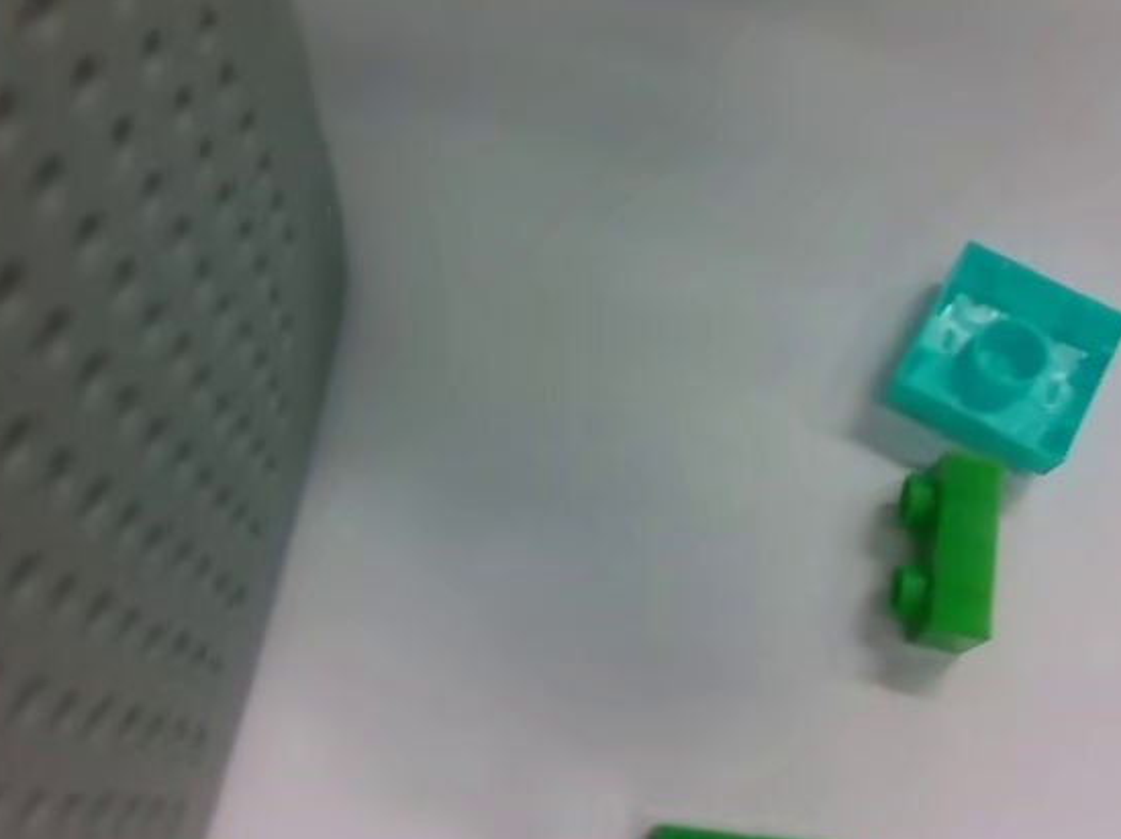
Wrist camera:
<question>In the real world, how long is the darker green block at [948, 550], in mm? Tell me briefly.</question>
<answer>About 34 millimetres, I think.</answer>
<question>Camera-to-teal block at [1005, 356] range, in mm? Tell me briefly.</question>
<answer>Roughly 226 millimetres from the viewpoint.</answer>
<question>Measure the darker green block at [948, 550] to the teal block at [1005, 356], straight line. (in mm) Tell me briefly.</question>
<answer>Around 41 millimetres, point to point.</answer>
